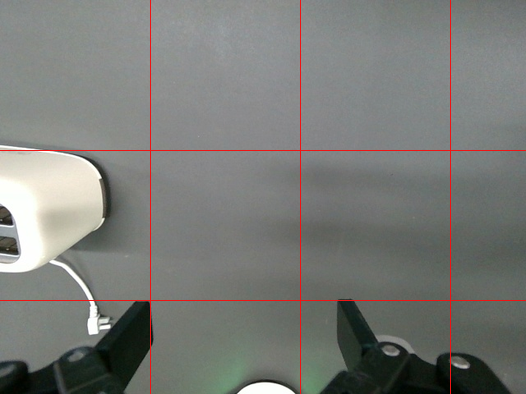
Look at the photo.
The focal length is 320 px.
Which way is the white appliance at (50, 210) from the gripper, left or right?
left
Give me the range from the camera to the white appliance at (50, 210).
40.3 cm
